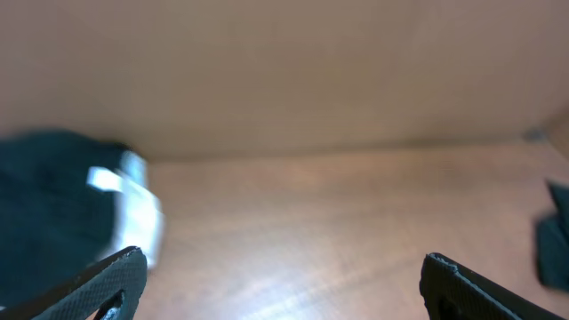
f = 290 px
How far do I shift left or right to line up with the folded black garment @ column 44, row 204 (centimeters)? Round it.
I'd say 29 cm to the left.
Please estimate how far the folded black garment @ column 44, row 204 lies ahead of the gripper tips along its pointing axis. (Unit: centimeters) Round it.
Approx. 22 cm.
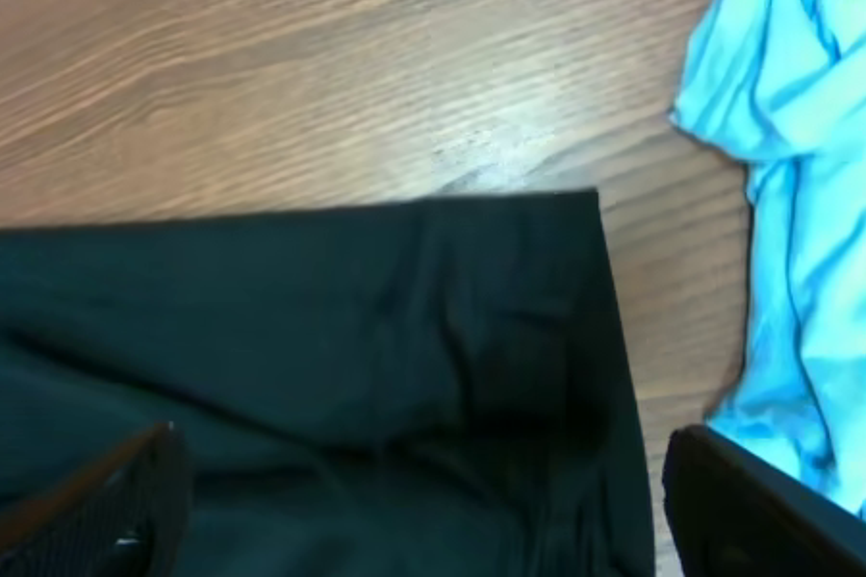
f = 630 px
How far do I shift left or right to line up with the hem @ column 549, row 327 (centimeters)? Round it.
I'd say 6 cm to the right.
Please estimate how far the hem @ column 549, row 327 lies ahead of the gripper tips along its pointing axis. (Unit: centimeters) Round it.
Approx. 17 cm.
